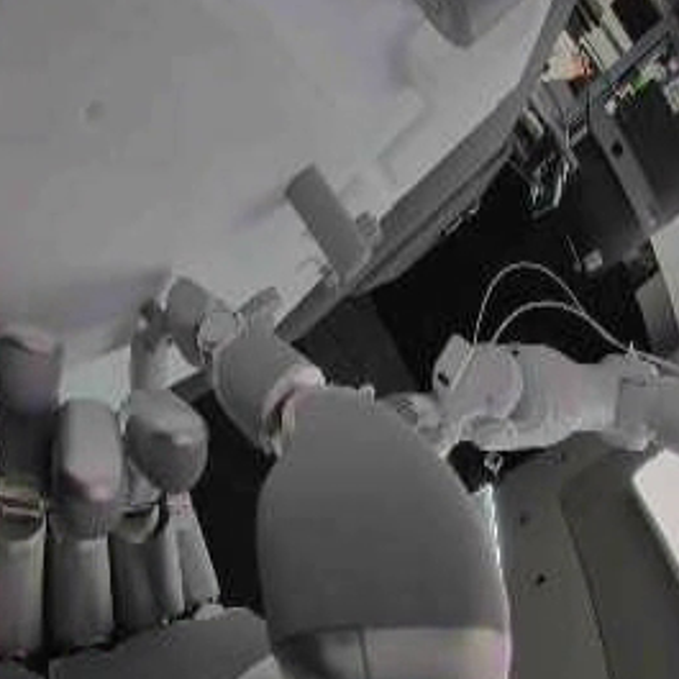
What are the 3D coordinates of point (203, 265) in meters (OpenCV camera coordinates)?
(-0.053, -0.025, 0.132)

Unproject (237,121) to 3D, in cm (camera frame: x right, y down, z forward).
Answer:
(-2.3, -4.7, 8.3)

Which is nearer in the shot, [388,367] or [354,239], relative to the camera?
[354,239]

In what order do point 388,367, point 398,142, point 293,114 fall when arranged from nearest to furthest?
point 293,114 → point 398,142 → point 388,367

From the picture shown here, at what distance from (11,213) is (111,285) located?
0.046 meters

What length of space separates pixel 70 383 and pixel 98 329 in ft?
0.143

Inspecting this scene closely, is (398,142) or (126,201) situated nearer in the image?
(126,201)

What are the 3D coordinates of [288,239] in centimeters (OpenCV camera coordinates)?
(-2.9, -4.9, 21.0)

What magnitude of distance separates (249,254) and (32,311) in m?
0.118

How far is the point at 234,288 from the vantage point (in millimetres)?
202

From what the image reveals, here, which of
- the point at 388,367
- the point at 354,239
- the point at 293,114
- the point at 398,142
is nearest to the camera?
the point at 293,114

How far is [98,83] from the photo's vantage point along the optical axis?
4.4cm

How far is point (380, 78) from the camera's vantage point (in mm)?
133

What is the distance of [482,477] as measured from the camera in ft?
7.489

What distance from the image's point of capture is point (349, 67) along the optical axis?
0.360 feet

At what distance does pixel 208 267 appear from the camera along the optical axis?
0.454 ft

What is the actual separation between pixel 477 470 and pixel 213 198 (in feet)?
8.219

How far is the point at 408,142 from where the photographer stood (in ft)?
0.750

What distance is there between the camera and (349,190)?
0.224 metres

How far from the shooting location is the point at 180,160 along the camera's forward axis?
7.6 cm

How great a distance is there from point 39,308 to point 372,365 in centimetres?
183.0

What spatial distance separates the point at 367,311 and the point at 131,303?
2083mm

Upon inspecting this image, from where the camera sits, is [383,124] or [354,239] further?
[383,124]
